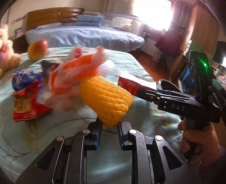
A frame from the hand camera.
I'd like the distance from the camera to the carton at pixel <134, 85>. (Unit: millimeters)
I'd estimate 161 mm.

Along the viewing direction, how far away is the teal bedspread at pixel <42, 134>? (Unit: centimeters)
That's 9.9 cm.

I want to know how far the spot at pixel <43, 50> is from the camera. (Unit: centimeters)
It's 22.5 cm away.

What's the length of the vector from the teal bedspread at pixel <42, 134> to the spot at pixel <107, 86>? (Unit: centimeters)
Straight line: 13.1 cm.

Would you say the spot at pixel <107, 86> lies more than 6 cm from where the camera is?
Yes.

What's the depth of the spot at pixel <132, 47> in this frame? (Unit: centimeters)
Maybe 113.7 cm.

